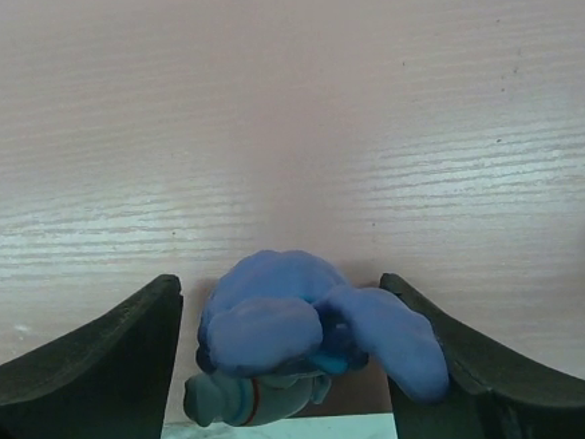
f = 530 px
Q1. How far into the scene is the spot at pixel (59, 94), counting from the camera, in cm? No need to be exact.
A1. 17

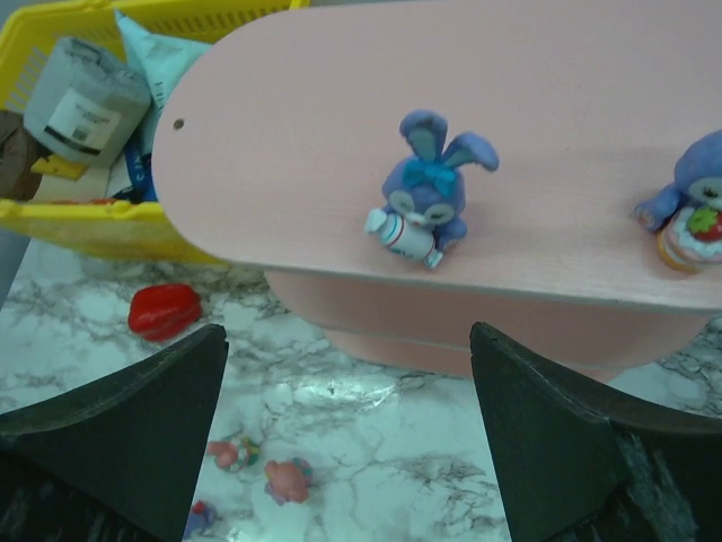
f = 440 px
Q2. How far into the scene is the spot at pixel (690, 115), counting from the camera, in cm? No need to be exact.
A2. 22

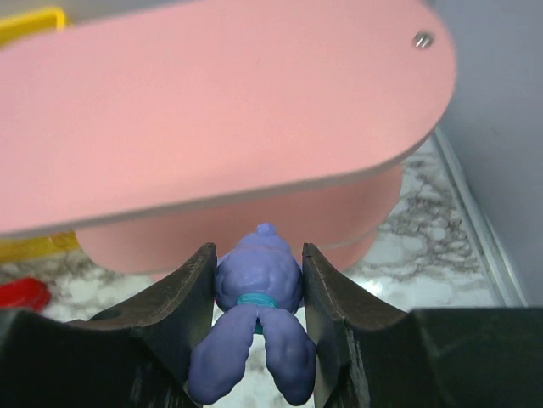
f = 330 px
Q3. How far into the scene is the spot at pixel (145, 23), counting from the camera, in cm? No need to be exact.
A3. 26

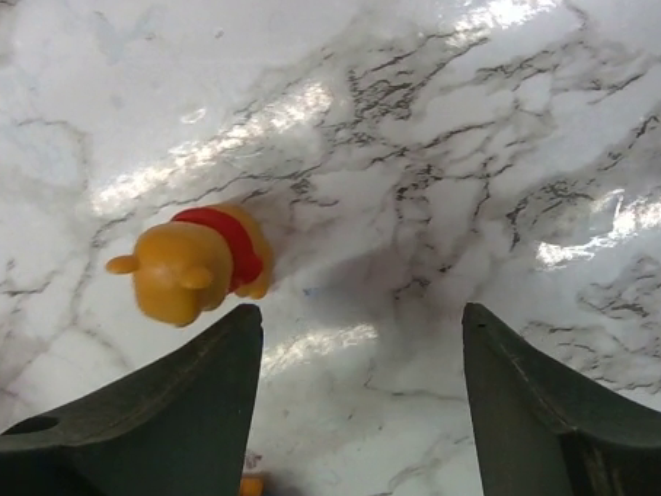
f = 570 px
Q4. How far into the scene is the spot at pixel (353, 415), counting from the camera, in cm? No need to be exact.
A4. 19

